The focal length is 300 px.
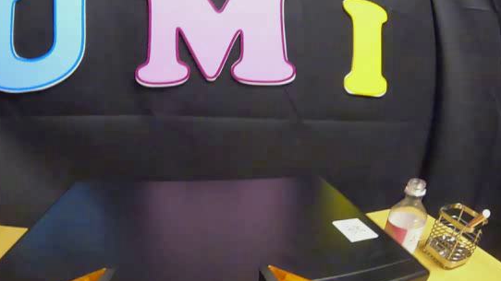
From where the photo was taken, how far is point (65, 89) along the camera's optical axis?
0.54 meters

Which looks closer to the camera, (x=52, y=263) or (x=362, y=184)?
(x=52, y=263)

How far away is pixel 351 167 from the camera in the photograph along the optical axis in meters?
0.80

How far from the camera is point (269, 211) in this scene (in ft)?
0.94

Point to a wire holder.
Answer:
(455, 235)

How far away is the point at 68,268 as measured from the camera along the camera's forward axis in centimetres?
16.2

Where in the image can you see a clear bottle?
(408,217)

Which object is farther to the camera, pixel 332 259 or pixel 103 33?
pixel 103 33

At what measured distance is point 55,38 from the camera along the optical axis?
0.51 meters

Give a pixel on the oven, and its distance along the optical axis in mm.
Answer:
(200,249), 213 mm

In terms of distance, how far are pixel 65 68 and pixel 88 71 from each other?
0.174 ft

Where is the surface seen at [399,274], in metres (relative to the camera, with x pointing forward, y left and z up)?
(0.180, -0.115, -0.108)

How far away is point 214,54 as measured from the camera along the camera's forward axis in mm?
623

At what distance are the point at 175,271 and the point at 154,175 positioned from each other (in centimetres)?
48.1

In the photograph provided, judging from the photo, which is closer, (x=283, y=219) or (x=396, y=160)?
(x=283, y=219)

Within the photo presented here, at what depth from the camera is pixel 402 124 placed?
0.84 meters

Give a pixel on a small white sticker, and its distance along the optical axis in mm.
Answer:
(356,228), 252 mm

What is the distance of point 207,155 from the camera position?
661 millimetres

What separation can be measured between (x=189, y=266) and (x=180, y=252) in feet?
0.07

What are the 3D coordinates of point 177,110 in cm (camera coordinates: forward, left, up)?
(62.2, 15.1, 7.5)

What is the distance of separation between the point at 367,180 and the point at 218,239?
702mm
